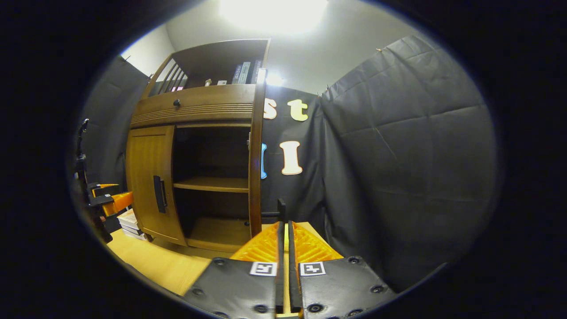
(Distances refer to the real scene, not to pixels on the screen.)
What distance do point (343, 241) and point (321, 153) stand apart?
0.85 metres

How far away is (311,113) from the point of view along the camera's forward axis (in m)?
1.28

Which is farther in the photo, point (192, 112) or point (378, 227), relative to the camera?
point (378, 227)

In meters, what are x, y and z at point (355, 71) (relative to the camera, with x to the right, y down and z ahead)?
(0.557, -0.810, 0.789)

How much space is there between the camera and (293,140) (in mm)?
1188

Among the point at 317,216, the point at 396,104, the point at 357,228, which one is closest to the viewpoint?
the point at 396,104

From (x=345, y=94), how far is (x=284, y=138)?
67.0 centimetres

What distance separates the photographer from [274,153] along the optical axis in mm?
1137

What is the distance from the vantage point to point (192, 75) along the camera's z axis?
62.0 cm

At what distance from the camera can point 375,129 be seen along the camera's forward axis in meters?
0.70

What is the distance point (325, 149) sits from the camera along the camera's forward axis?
3.821 ft

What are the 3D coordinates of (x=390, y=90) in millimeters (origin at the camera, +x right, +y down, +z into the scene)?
(607, -470, 543)

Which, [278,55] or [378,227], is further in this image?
[278,55]

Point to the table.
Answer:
[150, 261]

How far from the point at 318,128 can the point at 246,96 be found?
3.306 ft

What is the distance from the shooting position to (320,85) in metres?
1.35

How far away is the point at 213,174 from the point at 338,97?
3.830 feet

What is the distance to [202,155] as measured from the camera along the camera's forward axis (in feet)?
2.15
